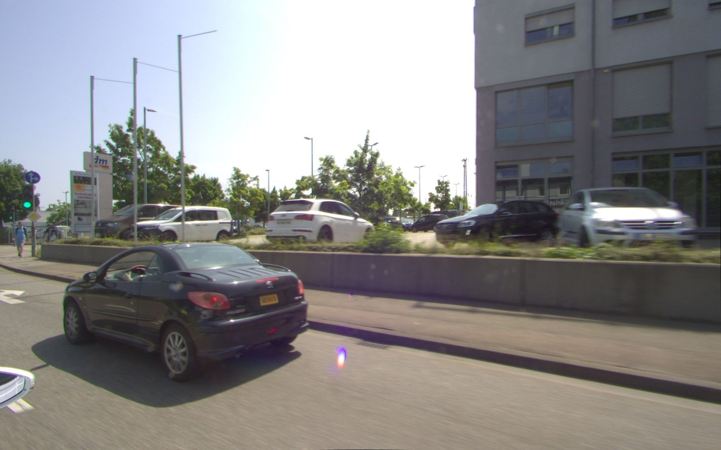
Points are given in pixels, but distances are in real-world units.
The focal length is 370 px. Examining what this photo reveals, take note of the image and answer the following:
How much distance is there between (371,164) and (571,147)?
47.3 feet

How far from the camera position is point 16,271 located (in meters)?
13.2

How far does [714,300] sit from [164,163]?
2983 cm

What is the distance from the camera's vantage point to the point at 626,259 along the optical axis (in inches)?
245

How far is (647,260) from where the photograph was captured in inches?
240

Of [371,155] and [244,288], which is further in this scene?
[371,155]

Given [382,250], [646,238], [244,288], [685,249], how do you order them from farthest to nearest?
[382,250]
[646,238]
[685,249]
[244,288]

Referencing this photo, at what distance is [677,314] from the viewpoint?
5.49 m

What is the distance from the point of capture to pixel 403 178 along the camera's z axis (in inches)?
1445

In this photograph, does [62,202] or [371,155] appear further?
[62,202]

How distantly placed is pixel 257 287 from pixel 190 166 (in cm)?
2759

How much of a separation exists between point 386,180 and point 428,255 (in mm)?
20256

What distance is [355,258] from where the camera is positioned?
8.49 metres

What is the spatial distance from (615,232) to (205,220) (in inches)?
623

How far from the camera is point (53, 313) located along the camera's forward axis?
684 centimetres

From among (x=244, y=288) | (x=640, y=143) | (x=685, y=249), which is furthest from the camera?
(x=640, y=143)

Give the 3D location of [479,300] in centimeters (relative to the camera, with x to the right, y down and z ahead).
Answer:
(225, 124, 698)

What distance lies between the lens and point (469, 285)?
7.10m

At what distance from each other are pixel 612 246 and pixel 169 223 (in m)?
15.6

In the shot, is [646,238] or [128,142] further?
[128,142]

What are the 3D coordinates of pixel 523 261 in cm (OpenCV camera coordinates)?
(293, 51, 666)

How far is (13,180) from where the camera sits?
3645 centimetres

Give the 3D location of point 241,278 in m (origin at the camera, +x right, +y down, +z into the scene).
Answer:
(-1.24, 0.47, 3.85)
